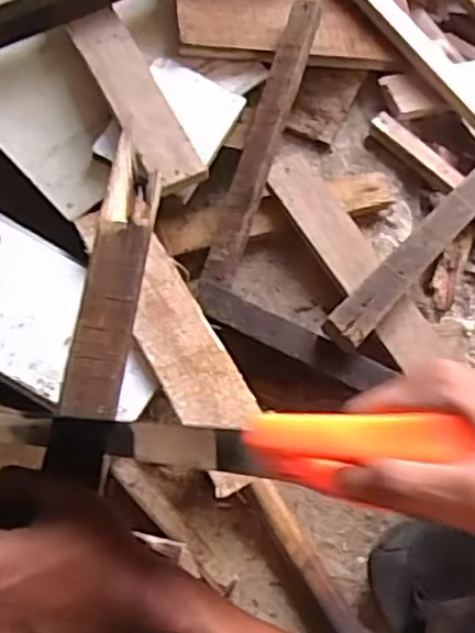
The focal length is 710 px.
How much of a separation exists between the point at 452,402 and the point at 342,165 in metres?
0.527

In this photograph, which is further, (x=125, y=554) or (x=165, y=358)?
(x=165, y=358)

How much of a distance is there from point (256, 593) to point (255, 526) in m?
0.054

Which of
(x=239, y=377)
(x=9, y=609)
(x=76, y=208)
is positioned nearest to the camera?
(x=9, y=609)

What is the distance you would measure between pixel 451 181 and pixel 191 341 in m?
0.356

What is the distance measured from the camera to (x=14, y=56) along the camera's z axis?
0.702 metres

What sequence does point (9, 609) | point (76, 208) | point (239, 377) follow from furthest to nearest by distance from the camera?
point (76, 208)
point (239, 377)
point (9, 609)

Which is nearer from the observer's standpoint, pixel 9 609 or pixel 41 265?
pixel 9 609

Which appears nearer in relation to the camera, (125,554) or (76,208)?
(125,554)

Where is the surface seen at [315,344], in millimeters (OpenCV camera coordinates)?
(71, 25, 642)

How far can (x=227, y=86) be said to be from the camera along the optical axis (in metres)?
0.751

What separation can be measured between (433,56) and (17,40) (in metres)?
0.467

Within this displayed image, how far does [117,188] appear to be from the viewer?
48.2 cm

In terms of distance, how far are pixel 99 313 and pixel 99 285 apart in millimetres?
24

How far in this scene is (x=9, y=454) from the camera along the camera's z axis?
2.007 ft

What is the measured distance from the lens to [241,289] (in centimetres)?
71.1

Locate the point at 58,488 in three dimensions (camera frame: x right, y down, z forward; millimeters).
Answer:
(-90, 87, 366)

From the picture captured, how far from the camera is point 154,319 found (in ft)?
2.061

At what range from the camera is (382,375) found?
2.069 ft

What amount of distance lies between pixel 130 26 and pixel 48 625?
0.596 metres

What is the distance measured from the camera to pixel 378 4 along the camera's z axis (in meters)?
0.800

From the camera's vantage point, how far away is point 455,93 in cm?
81.7

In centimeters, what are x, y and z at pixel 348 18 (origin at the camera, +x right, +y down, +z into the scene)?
(12.7, -34.0, 79.5)
